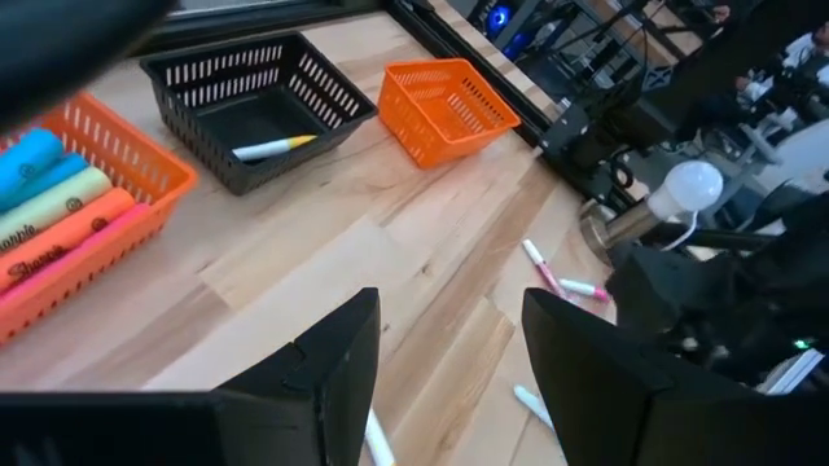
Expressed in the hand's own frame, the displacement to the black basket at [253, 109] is 16.1 centimetres left, 3.5 centimetres up and 30.1 centimetres forward.
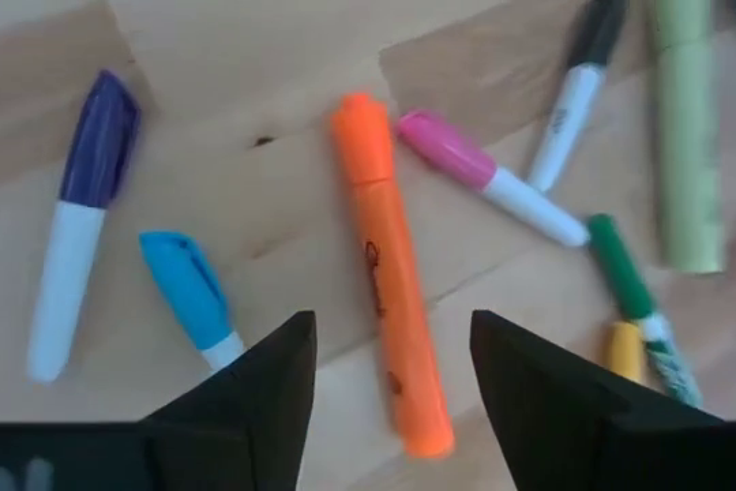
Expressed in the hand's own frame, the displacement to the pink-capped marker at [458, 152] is 2.7 centimetres right, 3.3 centimetres up and 5.9 centimetres forward.
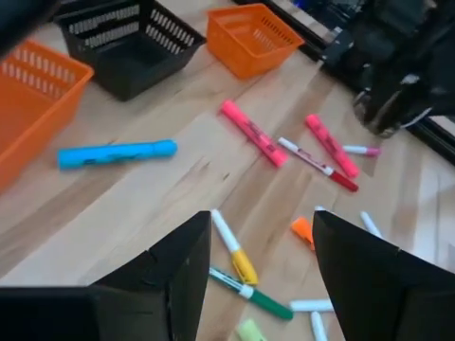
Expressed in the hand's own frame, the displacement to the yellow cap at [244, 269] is 0.4 centimetres left, 13.8 centimetres down and 15.7 centimetres forward.
